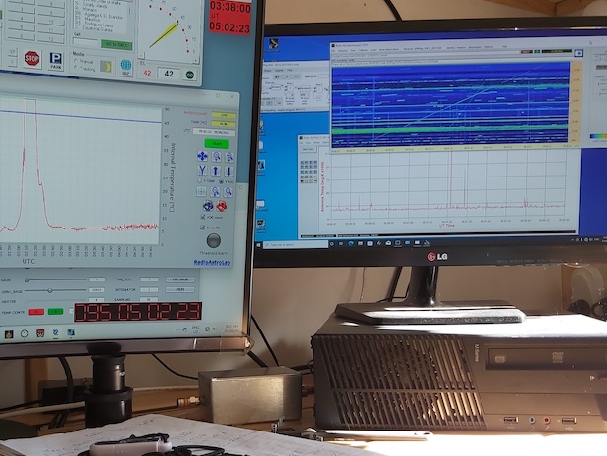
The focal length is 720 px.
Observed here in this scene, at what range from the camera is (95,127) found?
2.98 ft

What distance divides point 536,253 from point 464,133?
21cm

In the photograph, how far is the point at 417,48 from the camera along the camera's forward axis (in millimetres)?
1078

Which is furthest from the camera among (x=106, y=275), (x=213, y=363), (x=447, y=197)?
(x=213, y=363)

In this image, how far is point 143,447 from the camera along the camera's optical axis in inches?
27.1

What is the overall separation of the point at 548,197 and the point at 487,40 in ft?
0.81

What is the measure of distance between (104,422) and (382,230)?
48cm

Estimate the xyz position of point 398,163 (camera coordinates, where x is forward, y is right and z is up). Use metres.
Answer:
(1.08, 0.14, 0.09)

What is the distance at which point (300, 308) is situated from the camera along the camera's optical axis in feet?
4.75

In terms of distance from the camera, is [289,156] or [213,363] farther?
[213,363]

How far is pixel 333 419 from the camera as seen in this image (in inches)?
36.2

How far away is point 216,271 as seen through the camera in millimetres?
985

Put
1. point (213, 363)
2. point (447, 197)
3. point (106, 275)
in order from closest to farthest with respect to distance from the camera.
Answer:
1. point (106, 275)
2. point (447, 197)
3. point (213, 363)

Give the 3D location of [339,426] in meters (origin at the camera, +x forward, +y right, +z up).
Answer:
(0.92, 0.05, -0.26)

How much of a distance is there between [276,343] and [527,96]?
0.64 meters

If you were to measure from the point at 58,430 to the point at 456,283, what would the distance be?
102 cm

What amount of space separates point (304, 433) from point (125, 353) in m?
0.26

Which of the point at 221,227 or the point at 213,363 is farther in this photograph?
the point at 213,363

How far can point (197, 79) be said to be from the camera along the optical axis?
38.3 inches

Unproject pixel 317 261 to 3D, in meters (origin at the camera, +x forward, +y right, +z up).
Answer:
(1.07, 0.02, -0.05)

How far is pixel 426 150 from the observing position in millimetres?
1080

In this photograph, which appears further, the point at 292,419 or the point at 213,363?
the point at 213,363

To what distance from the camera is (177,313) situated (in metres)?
0.96
